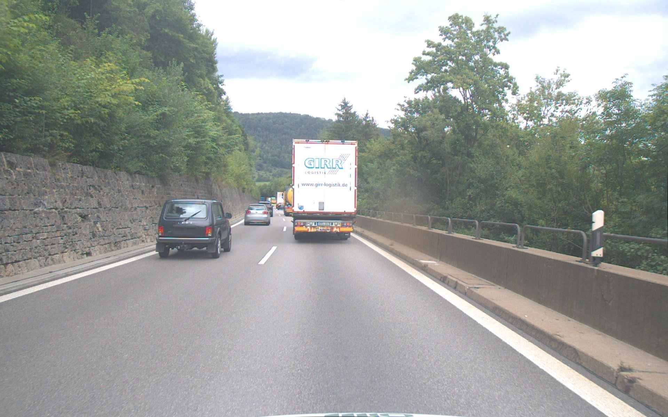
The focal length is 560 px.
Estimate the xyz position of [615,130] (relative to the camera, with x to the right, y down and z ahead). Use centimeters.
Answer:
(752, -194, 1529)

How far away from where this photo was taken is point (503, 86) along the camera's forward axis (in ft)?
100

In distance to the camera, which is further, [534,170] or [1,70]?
[534,170]

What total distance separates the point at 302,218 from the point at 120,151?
7166mm

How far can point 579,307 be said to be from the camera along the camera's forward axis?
24.1 feet

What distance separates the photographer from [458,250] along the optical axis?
1332 centimetres

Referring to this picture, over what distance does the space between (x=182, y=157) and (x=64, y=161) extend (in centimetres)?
1343

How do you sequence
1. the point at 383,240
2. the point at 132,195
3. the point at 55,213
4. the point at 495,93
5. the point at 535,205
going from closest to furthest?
the point at 55,213 < the point at 132,195 < the point at 535,205 < the point at 383,240 < the point at 495,93

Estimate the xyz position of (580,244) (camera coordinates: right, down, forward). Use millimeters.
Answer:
(8969, 1397, 20889)

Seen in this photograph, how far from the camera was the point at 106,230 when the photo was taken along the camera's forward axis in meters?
16.4

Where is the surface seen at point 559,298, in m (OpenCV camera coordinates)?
(3.07, 1.24, 7.84)

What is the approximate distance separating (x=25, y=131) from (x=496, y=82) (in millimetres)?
21890

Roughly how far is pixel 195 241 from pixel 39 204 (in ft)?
11.8

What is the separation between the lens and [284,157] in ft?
69.6

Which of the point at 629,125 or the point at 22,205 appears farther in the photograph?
the point at 629,125

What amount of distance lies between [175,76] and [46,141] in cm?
1144

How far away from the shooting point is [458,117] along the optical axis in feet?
101

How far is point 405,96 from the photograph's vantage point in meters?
41.4

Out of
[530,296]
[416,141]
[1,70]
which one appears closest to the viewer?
[530,296]

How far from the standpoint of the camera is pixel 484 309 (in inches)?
339

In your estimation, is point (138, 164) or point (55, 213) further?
point (138, 164)

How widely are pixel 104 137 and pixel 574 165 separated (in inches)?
616

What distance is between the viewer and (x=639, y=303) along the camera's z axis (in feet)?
19.6
